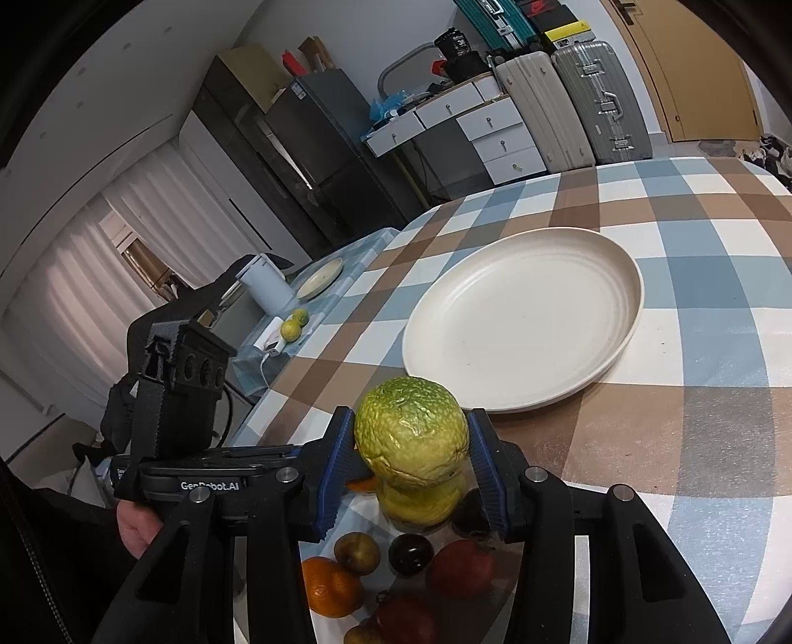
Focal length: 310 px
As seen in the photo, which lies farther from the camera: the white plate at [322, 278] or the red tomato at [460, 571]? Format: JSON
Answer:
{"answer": "white plate"}
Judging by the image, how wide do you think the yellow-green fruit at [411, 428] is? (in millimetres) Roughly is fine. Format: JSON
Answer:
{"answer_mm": 41}
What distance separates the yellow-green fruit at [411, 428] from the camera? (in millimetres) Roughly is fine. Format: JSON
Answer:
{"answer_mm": 102}
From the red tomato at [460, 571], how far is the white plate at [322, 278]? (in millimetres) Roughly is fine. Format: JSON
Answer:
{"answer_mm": 973}
